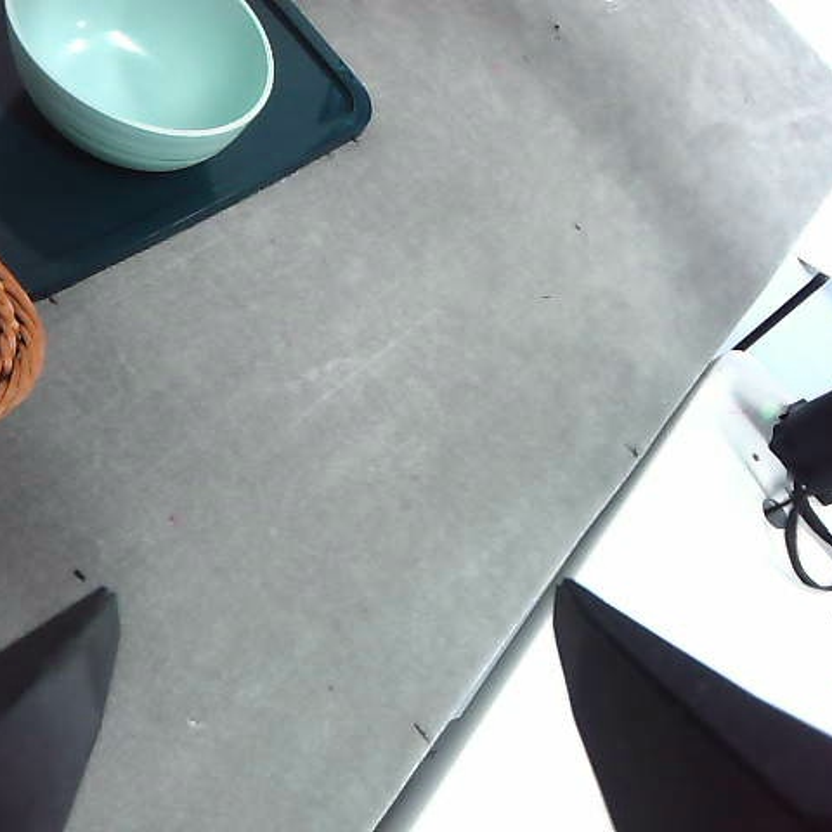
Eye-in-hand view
With respect to the TCP, which is closer, the bowl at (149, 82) or the black tray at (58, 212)?
Answer: black tray
